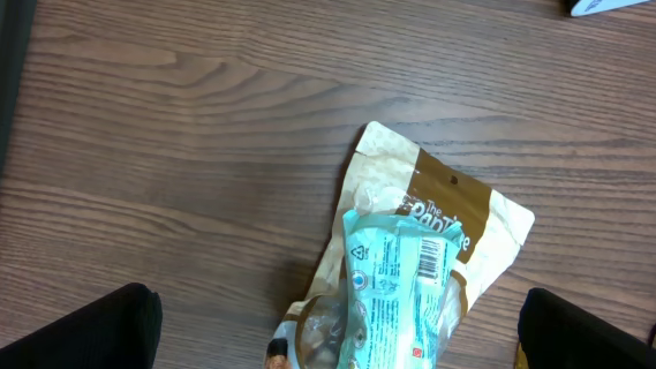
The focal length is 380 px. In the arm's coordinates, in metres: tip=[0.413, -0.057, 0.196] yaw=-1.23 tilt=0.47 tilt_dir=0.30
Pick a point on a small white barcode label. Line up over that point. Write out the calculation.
Small white barcode label: at (429, 258)
Spot straight below the gripper: (326, 220)
Gap right in the image ≈ 0.067 m
Gap up in the image ≈ -0.018 m
Image right, in the arm's axes = (cos(yaw), sin(yaw)) = (cos(-1.23), sin(-1.23)) = (0.334, -0.942)
Image up, in the arm's axes = (-sin(yaw), cos(yaw)) = (0.942, 0.334)
Move = gap right × image right + gap up × image up = 0.067 × (0.334, -0.942) + (-0.018) × (0.942, 0.334) = (0.005, -0.069) m
New position = tip + move = (0.413, -0.057) + (0.005, -0.069) = (0.418, -0.126) m
Length of the move = √(0.005² + (-0.069)²) = 0.069 m
Lined up to begin with (within 0.02 m)? 0.069 ≥ 0.02, so no
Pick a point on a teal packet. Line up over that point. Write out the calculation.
Teal packet: at (396, 283)
Spot straight below the gripper: (326, 220)
Gap right in the image ≈ 0.045 m
Gap up in the image ≈ -0.033 m
Image right, in the arm's axes = (cos(yaw), sin(yaw)) = (cos(-1.23), sin(-1.23)) = (0.334, -0.942)
Image up, in the arm's axes = (-sin(yaw), cos(yaw)) = (0.942, 0.334)
Move = gap right × image right + gap up × image up = 0.045 × (0.334, -0.942) + (-0.033) × (0.942, 0.334) = (-0.016, -0.053) m
New position = tip + move = (0.413, -0.057) + (-0.016, -0.053) = (0.397, -0.110) m
Length of the move = √((-0.016)² + (-0.053)²) = 0.055 m
Lined up to begin with (within 0.02 m)? 0.055 ≥ 0.02, so no
